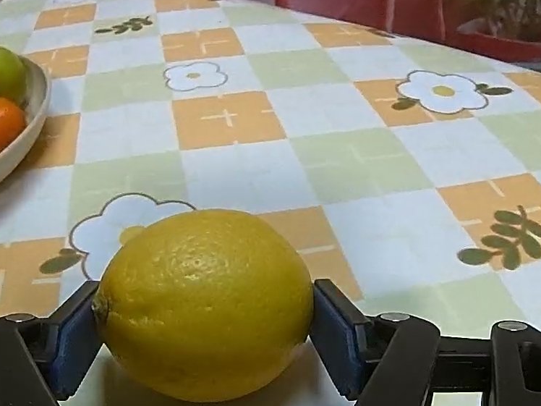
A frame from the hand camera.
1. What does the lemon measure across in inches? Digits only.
2.0
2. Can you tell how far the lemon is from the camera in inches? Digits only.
4.5
